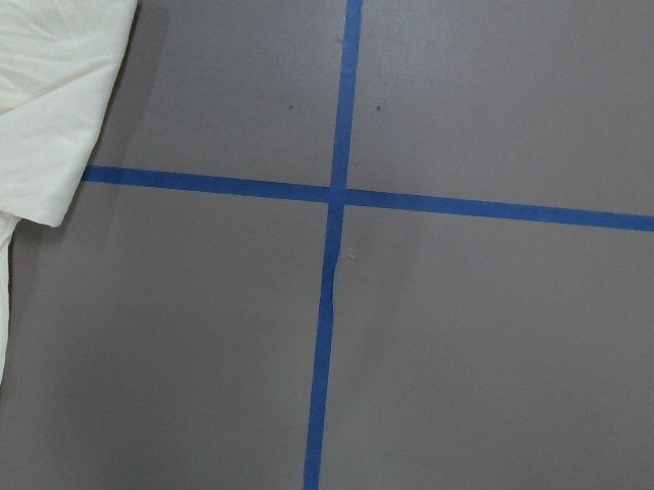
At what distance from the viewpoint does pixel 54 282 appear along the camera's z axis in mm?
281

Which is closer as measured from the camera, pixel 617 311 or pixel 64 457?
pixel 64 457

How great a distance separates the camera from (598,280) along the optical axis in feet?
0.997

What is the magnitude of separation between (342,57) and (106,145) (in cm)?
15.3

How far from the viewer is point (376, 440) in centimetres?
29.4

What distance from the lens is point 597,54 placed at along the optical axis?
0.304 meters

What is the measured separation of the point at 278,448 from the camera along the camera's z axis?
290 mm

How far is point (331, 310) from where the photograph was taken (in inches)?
11.52

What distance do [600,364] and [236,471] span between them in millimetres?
239

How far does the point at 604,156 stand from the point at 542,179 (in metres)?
0.044

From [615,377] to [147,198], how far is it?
0.316 m

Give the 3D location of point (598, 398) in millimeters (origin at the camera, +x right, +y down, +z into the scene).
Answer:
(174, 100, 303)

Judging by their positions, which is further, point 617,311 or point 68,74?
point 617,311

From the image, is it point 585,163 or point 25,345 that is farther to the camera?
point 585,163

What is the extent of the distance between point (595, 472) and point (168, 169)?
331mm

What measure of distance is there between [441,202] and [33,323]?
0.258m

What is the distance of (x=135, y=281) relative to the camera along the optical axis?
0.285 meters

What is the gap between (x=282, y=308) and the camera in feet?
0.953

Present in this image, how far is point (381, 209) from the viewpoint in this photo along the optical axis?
0.968 feet

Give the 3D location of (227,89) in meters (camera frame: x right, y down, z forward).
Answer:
(-0.062, -0.094, 0.289)

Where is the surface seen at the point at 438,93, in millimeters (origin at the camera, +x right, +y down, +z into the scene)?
(70, -95, 298)
